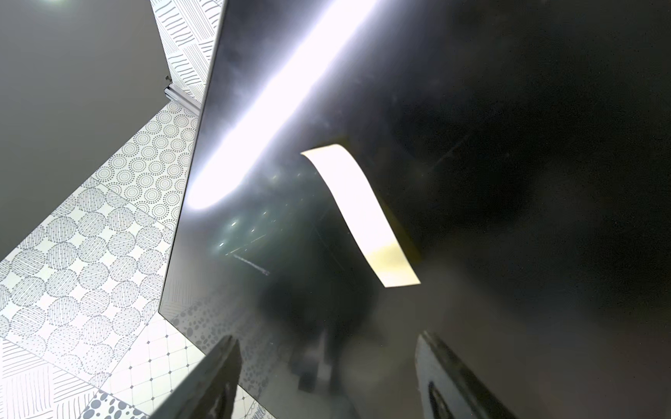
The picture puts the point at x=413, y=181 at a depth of 4.1 in.
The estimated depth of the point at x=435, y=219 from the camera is 4.3 in.
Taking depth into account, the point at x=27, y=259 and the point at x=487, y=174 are 37.4 in apart.
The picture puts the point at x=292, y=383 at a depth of 10.7 in.
